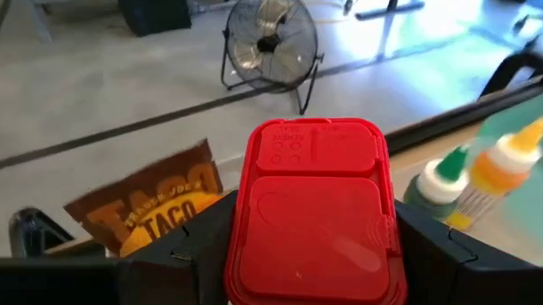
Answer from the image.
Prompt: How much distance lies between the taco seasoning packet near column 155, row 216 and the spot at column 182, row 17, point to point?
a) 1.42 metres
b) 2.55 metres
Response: b)

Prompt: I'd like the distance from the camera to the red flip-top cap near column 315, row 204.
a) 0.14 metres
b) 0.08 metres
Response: b)

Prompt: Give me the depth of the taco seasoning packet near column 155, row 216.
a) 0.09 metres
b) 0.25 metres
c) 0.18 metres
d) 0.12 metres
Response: c)

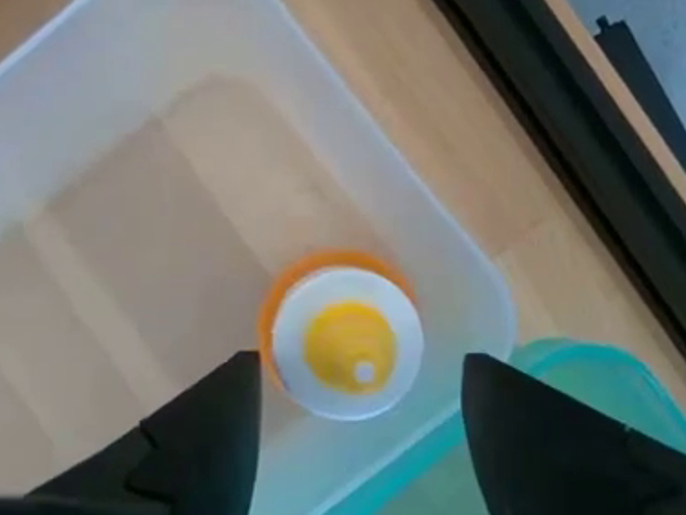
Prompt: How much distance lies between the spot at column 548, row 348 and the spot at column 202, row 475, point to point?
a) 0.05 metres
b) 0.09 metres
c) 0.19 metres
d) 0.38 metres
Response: b)

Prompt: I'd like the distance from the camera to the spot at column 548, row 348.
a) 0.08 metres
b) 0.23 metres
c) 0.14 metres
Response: c)

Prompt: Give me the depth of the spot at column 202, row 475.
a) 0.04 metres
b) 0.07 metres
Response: b)

